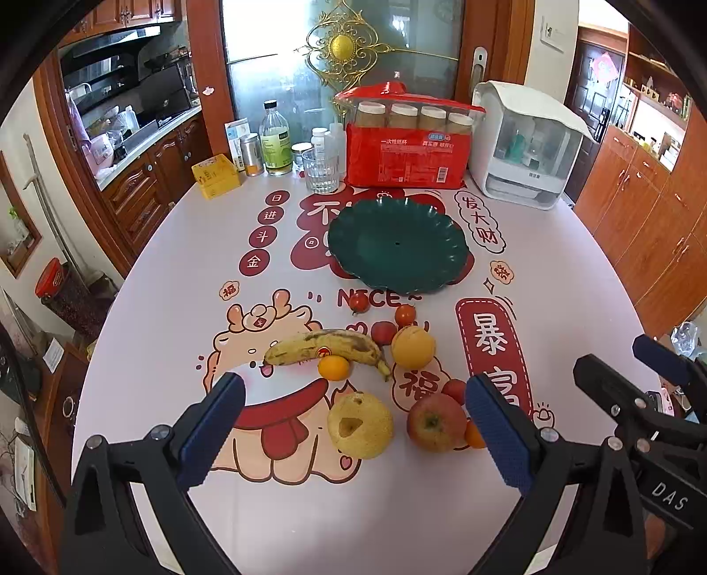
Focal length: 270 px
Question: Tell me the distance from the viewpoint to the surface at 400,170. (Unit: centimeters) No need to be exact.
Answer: 54 centimeters

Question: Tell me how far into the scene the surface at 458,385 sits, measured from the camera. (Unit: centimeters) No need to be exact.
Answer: 28 centimeters

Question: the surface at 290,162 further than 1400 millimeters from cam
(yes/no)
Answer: no

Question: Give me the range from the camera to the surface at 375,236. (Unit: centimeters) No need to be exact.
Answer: 46 centimeters

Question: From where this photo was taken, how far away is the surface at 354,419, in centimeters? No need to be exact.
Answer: 25 centimeters

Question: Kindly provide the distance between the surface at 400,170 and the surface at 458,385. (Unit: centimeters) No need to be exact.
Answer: 46 centimeters

